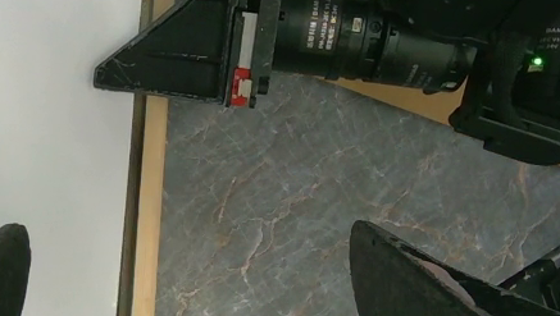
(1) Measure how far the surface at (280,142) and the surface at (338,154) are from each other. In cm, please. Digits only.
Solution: 5.1
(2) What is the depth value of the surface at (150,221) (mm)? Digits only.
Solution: 340
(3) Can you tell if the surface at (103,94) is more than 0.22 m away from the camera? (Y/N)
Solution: Y
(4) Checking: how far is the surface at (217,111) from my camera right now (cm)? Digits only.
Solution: 39.5
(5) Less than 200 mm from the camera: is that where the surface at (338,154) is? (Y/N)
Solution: N
